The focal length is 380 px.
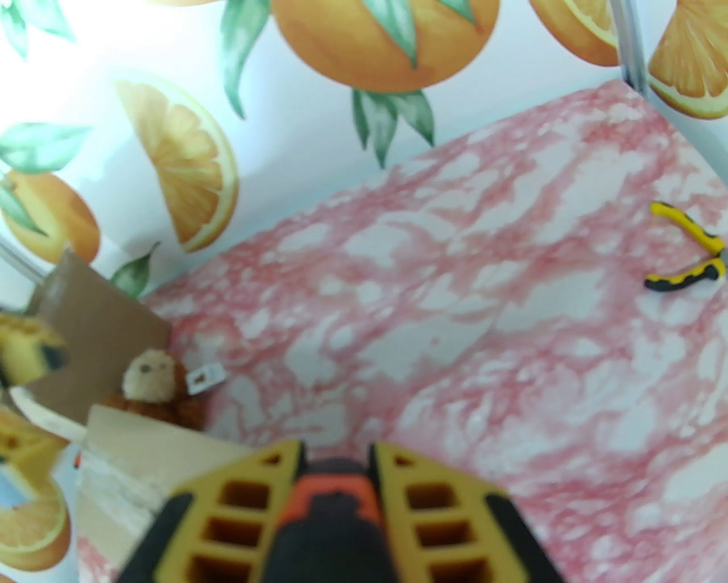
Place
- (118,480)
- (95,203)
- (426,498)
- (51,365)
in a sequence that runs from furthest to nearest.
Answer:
(95,203) → (118,480) → (51,365) → (426,498)

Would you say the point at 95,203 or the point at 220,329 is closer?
the point at 220,329

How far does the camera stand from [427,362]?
33.1 centimetres

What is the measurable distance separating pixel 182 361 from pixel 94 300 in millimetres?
163

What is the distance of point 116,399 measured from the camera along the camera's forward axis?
0.397 metres

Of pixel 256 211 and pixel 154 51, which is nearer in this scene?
pixel 154 51

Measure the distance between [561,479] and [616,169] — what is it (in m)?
0.316

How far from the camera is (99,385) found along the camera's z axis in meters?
0.406

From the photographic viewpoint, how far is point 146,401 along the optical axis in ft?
1.282

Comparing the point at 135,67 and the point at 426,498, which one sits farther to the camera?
the point at 135,67

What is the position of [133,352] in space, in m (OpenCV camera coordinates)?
(-0.307, 0.115, 0.487)

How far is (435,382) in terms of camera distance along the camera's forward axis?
1.037 ft

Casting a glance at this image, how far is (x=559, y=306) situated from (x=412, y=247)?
176 millimetres

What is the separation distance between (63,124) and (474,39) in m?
0.592

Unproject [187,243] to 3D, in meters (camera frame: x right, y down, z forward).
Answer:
(-0.275, -0.054, 0.639)

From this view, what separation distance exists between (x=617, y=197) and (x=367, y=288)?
29.4 centimetres

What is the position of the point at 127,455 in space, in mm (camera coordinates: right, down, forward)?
(-160, 135, 222)

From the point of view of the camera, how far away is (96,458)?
232mm

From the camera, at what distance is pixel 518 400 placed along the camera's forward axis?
267 millimetres

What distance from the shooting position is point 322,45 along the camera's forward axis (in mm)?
384

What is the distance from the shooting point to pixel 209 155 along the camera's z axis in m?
0.500

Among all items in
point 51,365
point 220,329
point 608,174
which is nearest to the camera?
point 51,365

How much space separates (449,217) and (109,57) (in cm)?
47.9
